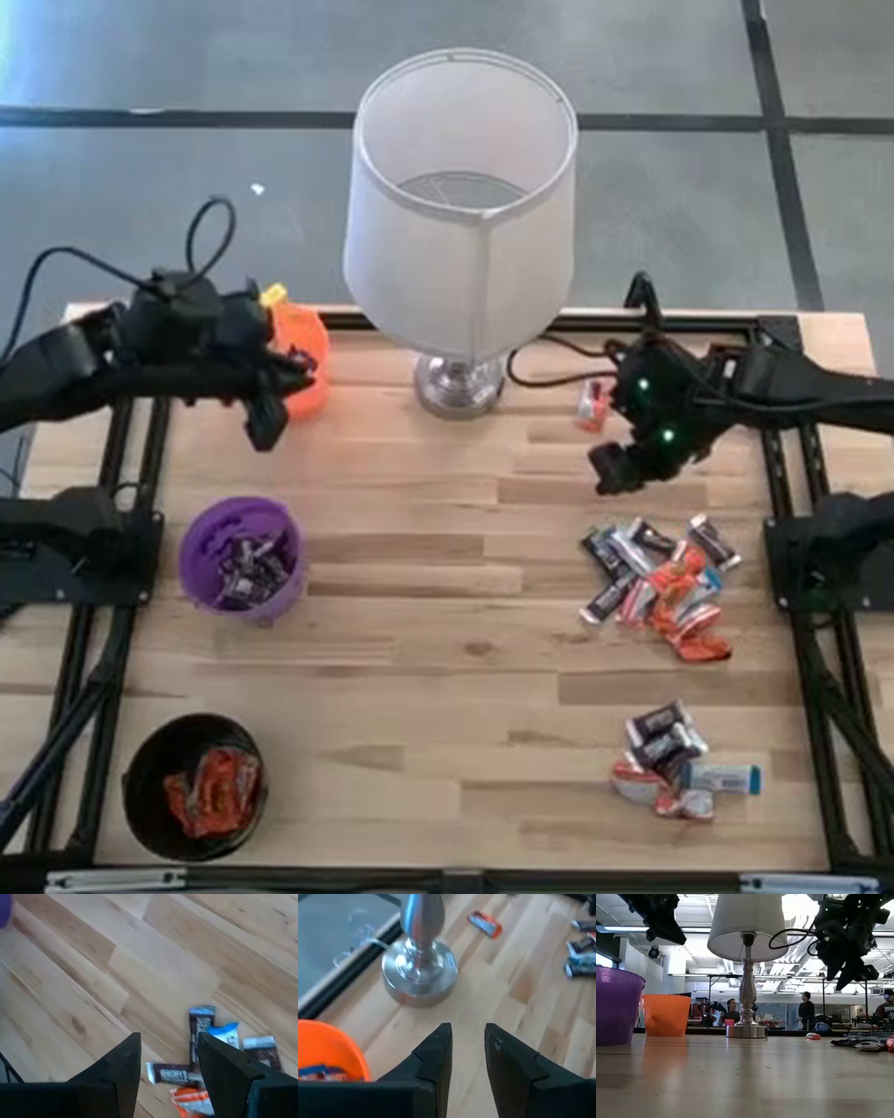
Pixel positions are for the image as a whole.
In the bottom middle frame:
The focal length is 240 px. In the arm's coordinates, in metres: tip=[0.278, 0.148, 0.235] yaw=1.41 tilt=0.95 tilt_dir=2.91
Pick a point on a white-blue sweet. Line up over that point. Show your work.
White-blue sweet: pixel (321, 1073)
Going straight down, the gripper lands at: (439, 1114)
Error right in the image ≈ -0.146 m
Error up in the image ≈ 0.035 m
Image right, in the arm's axes = (cos(yaw), sin(yaw)) = (cos(1.41), sin(1.41)) = (0.160, 0.987)
Image up, in the arm's axes = (-sin(yaw), cos(yaw)) = (-0.987, 0.160)
Move = error right · image right + error up · image up = -0.146 · (0.160, 0.987) + 0.035 · (-0.987, 0.160) = (-0.058, -0.139) m
New position = tip + move = (0.278, 0.148) + (-0.058, -0.139) = (0.220, 0.009) m
Length of the move = √((-0.058)² + (-0.139)²) = 0.151 m
Lined up before the move (within 0.02 m)? 0.151 ≥ 0.02, so no
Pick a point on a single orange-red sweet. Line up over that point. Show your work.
Single orange-red sweet: pixel (485, 924)
Going straight down, the gripper lands at: (439, 1114)
Error right in the image ≈ 0.090 m
Error up in the image ≈ 0.358 m
Image right, in the arm's axes = (cos(yaw), sin(yaw)) = (cos(1.41), sin(1.41)) = (0.160, 0.987)
Image up, in the arm's axes = (-sin(yaw), cos(yaw)) = (-0.987, 0.160)
Move = error right · image right + error up · image up = 0.090 · (0.160, 0.987) + 0.358 · (-0.987, 0.160) = (-0.339, 0.146) m
New position = tip + move = (0.278, 0.148) + (-0.339, 0.146) = (-0.061, 0.294) m
Length of the move = √((-0.339)² + 0.146²) = 0.369 m
Lined up before the move (within 0.02 m)? 0.369 ≥ 0.02, so no
